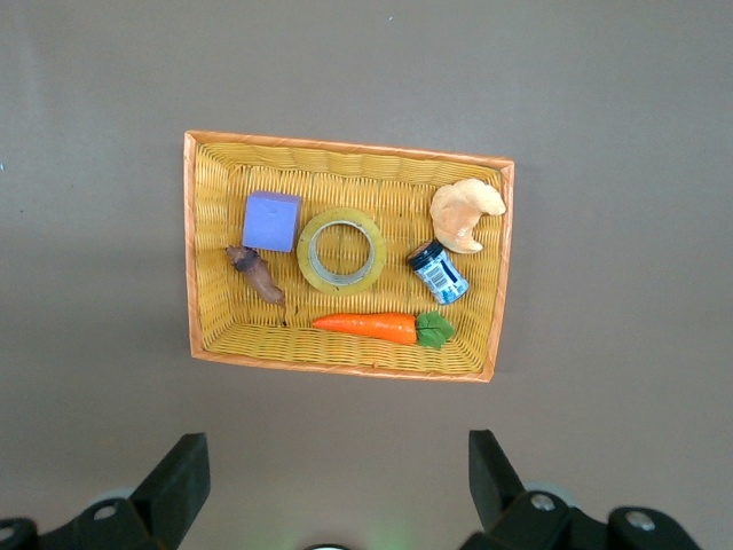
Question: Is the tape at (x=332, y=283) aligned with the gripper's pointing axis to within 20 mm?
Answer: Nope

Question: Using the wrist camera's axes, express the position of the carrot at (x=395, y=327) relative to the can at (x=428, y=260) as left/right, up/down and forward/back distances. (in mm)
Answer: left by 41, then down by 86, then forward by 20

